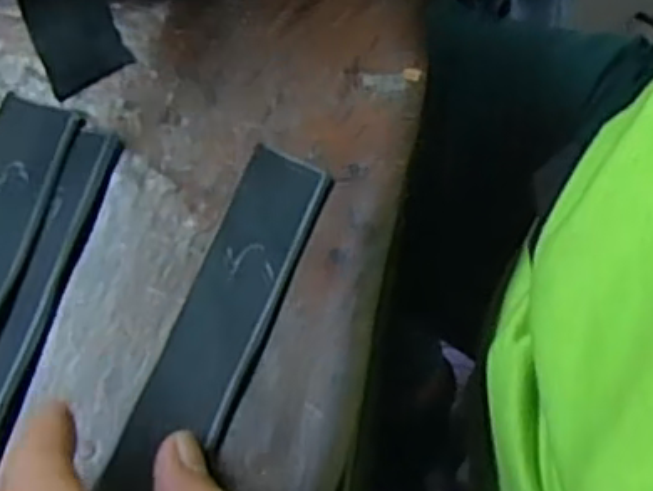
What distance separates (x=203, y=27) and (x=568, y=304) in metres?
0.159

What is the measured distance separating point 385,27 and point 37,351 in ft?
0.518

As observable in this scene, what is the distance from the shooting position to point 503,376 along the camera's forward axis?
0.334 meters

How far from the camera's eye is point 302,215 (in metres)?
0.300

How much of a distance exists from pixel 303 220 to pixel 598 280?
9.3 centimetres

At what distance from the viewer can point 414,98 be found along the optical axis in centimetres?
31.5

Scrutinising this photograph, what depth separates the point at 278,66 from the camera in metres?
0.322

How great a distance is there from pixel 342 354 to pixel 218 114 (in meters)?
0.094

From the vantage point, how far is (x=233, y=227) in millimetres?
299

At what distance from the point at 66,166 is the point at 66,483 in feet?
0.405

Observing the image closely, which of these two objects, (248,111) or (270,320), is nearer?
(270,320)

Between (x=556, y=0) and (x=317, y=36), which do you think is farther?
(x=556, y=0)

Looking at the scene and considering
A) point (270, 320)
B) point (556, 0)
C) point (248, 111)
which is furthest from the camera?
point (556, 0)

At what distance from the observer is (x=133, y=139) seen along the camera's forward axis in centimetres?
31.6

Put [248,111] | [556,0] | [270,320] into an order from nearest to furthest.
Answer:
[270,320]
[248,111]
[556,0]

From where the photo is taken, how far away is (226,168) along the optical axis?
0.309m

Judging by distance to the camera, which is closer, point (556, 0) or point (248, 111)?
point (248, 111)

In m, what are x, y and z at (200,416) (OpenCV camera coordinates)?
(-0.036, 0.049, 0.276)

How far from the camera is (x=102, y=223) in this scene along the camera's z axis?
304 mm

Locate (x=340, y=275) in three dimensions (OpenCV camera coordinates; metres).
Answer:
(0.005, 0.009, 0.291)

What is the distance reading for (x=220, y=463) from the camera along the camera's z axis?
27.3 centimetres

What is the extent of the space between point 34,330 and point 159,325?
0.125 feet

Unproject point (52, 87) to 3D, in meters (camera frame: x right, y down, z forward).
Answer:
(-0.094, -0.054, 0.325)
